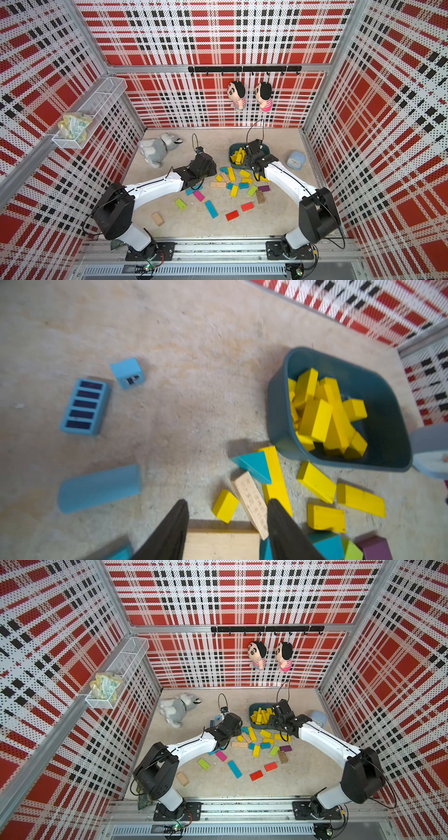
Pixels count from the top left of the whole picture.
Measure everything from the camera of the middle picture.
At what distance from the camera does the long yellow wooden bar at (275, 474) appear? In m, please. 0.221
Operator check: the pale tan printed wood bar at (251, 503) left or right of TCP? right
How much should the claw move across and up or down to aim at the small yellow wooden cube at (226, 509)? In m, please. Positive means right and up. [-0.001, -0.083]
Left/right offset of the long yellow wooden bar at (275, 474) with respect to the end effector? In m, please. Count right as positive. 0.068
Say the depth of the pale tan printed wood bar at (251, 503). In m, please. 0.199
Estimate how much forward motion is left before the fingertips draw level with the small yellow wooden cube at (226, 509). In m, please. 0.057
